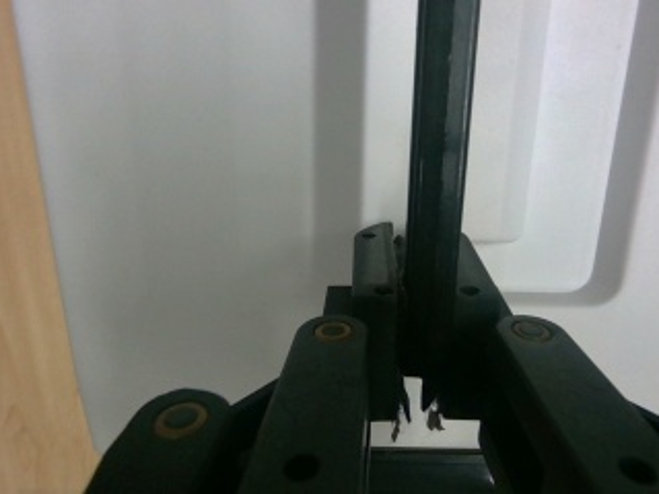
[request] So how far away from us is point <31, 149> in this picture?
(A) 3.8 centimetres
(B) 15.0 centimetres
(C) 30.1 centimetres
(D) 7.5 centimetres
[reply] (C)
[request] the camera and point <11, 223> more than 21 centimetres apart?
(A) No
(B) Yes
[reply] (B)
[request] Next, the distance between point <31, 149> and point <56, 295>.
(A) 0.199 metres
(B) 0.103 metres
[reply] (B)
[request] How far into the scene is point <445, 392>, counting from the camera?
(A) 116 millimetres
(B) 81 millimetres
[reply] (B)
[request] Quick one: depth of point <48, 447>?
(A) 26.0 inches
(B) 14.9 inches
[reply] (B)
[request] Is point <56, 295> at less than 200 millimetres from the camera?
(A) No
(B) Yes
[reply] (A)
